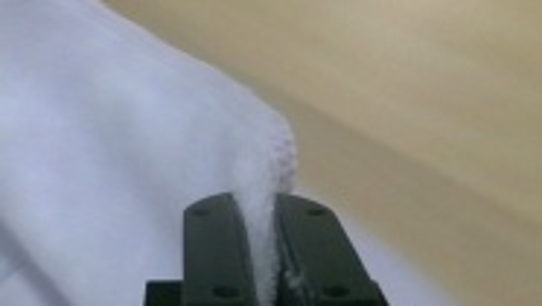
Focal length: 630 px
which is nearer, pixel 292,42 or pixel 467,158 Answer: Pixel 467,158
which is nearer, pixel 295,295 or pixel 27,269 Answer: Pixel 295,295
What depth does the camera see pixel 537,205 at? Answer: 22.5 centimetres
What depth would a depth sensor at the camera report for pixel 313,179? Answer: 24.4 centimetres
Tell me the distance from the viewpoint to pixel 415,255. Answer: 21.9 centimetres
